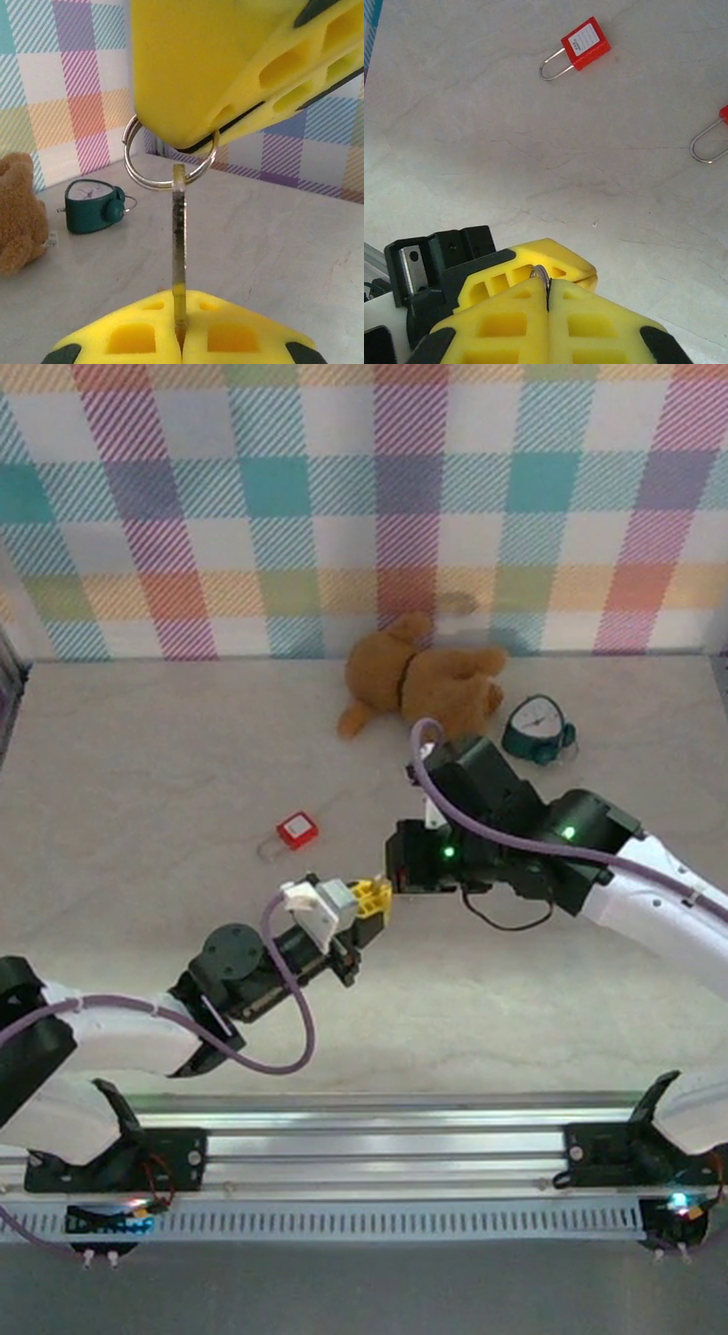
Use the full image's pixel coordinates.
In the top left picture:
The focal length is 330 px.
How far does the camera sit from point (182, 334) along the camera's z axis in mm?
67

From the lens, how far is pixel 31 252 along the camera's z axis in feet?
1.246

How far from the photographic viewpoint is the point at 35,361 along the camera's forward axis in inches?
11.33

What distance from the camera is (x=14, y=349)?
0.300 m

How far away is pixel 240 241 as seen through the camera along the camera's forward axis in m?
0.463

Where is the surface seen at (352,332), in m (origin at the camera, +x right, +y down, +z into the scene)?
(0.166, 0.146, 0.311)

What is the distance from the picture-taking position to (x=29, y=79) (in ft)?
1.932

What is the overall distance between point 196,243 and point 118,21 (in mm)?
546

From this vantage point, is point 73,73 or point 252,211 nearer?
point 252,211

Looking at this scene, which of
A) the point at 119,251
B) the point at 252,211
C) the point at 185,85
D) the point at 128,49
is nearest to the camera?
the point at 185,85

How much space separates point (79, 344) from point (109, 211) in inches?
16.99

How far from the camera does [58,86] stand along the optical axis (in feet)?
2.096

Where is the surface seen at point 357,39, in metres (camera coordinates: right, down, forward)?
(0.033, -0.027, 0.061)

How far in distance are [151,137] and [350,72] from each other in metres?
0.821

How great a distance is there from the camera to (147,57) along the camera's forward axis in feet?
0.201

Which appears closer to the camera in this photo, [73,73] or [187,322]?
[187,322]

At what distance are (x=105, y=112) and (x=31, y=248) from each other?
0.437 meters
